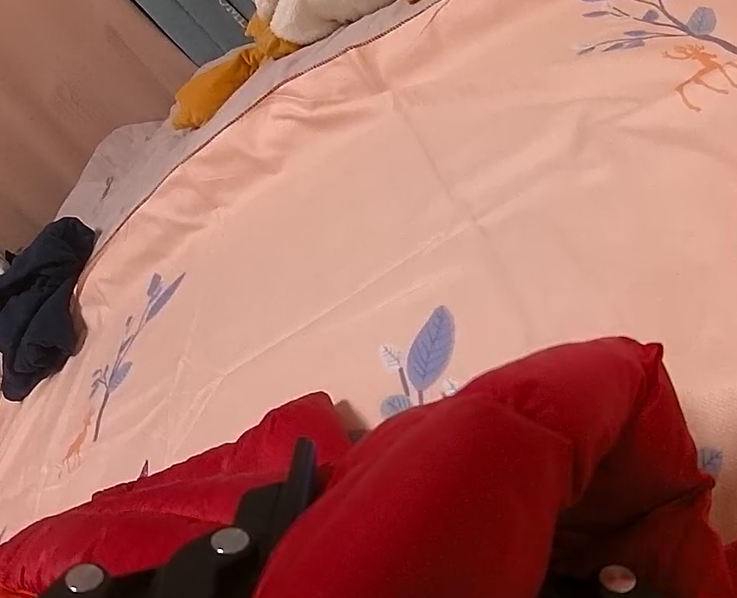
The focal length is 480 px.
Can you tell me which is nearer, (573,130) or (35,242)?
(573,130)

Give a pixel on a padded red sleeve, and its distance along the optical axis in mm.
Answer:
(465, 536), 58 mm

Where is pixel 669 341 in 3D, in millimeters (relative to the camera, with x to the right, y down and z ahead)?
(107, 13, 145)

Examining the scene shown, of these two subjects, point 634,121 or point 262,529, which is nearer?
point 262,529

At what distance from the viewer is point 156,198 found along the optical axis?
1.760 ft

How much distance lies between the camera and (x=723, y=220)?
6.08 inches

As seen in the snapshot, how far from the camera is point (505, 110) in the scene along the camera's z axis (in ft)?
0.998

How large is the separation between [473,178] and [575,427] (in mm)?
224

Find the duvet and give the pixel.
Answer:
[504,186]

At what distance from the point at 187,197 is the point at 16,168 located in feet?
3.839

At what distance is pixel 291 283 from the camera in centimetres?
33.1

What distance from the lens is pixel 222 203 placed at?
52.1cm

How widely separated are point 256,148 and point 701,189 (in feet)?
1.407

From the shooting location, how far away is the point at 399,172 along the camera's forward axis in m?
0.337

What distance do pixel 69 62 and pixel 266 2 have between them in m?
0.834

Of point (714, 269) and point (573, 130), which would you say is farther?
point (573, 130)

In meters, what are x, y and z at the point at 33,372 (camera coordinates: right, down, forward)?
(-0.524, 0.107, 0.612)

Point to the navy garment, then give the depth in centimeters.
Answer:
(37, 303), 59.3 centimeters

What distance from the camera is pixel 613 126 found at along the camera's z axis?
227 mm

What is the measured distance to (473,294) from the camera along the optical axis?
0.222 meters
